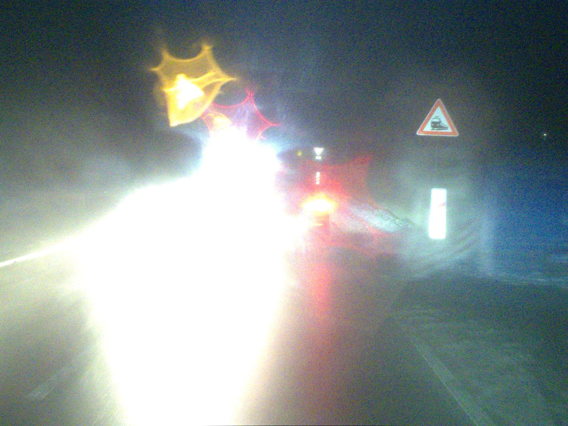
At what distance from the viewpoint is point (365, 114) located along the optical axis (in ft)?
80.6

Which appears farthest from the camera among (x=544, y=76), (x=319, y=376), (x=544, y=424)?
(x=544, y=76)

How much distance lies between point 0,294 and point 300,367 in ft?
50.6

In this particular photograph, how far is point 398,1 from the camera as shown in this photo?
24.2 meters

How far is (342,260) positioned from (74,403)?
1596 cm

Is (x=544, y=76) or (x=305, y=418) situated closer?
(x=305, y=418)

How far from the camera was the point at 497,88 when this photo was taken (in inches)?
951

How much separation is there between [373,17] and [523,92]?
332 cm

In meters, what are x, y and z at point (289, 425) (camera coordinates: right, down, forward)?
(0.04, 1.36, 7.88)

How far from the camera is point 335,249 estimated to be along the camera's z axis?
2474 cm

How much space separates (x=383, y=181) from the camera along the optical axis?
80.5ft

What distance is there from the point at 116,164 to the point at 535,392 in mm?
52352

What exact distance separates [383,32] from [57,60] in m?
6.59

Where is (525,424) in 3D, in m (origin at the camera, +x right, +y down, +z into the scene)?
(1.57, 1.36, 7.89)

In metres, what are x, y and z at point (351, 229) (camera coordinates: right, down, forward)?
(1.36, 0.33, 24.65)

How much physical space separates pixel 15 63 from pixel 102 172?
36.0 metres

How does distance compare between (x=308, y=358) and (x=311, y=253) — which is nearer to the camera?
(x=308, y=358)

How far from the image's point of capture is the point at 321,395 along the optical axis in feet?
29.9

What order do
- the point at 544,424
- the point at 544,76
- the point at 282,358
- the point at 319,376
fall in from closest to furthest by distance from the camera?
the point at 544,424
the point at 319,376
the point at 282,358
the point at 544,76

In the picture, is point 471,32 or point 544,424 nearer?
point 544,424

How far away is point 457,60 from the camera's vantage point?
79.4 feet

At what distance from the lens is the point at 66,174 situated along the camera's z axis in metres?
24.6

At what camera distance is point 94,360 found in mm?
10772
